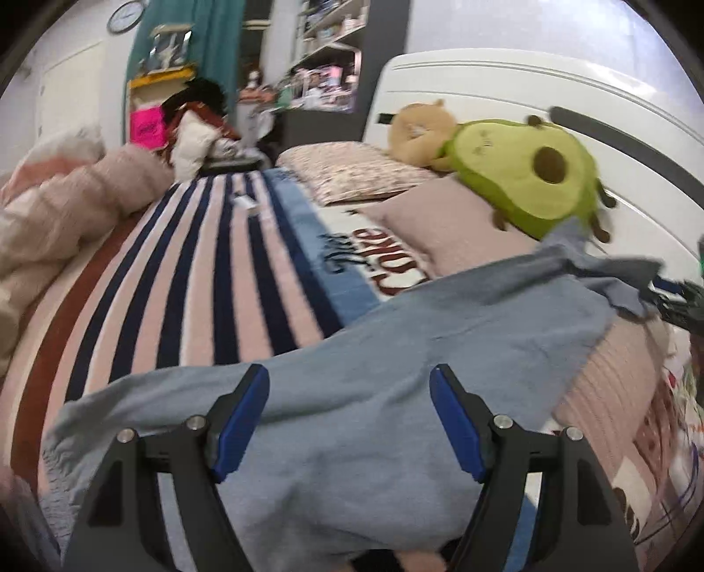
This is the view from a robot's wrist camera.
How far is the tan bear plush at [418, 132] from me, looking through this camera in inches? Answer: about 30.3 in
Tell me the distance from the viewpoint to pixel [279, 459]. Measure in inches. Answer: about 7.0 in
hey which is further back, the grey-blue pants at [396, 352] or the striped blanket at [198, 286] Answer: the striped blanket
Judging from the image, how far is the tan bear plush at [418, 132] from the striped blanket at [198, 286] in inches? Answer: about 32.1 in
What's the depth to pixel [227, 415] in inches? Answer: about 3.0 in
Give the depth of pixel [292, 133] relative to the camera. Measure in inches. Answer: about 41.7 in
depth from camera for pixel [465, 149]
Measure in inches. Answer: about 19.4 in
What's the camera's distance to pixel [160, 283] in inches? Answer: about 14.0 in
